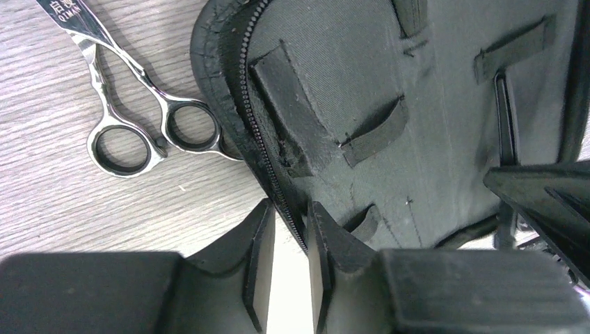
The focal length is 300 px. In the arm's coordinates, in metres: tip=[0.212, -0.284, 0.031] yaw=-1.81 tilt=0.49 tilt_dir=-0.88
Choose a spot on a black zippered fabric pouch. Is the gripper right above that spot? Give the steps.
Black zippered fabric pouch: pixel (345, 83)
Going straight down, the gripper lands at: (288, 204)
Error right in the picture ≈ 0.029 m
Error up in the picture ≈ 0.057 m
Picture right, in the arm's axes = (cos(yaw), sin(yaw)) = (cos(-1.81), sin(-1.81)) = (-0.237, -0.972)
Picture up, in the arm's axes = (-sin(yaw), cos(yaw)) = (0.972, -0.237)
Move = error right * picture right + error up * picture up = 0.029 * (-0.237, -0.972) + 0.057 * (0.972, -0.237) = (0.049, -0.042) m
Target = tip + move = (0.212, -0.284) + (0.049, -0.042) = (0.261, -0.326) m
Length of the move = sqrt(0.049^2 + (-0.042)^2) = 0.065 m
Lined up (within 0.02 m)? 0.065 >= 0.02, so no
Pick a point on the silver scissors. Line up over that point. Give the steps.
Silver scissors: pixel (70, 13)
Going straight down, the gripper lands at: (288, 204)
Error right in the picture ≈ -0.073 m
Error up in the picture ≈ 0.084 m
Picture right, in the arm's axes = (cos(yaw), sin(yaw)) = (cos(-1.81), sin(-1.81)) = (-0.237, -0.972)
Picture up, in the arm's axes = (-sin(yaw), cos(yaw)) = (0.972, -0.237)
Move = error right * picture right + error up * picture up = -0.073 * (-0.237, -0.972) + 0.084 * (0.972, -0.237) = (0.099, 0.051) m
Target = tip + move = (0.212, -0.284) + (0.099, 0.051) = (0.311, -0.233) m
Length of the move = sqrt(0.099^2 + 0.051^2) = 0.111 m
Already lined up (within 0.02 m)? 0.111 >= 0.02, so no
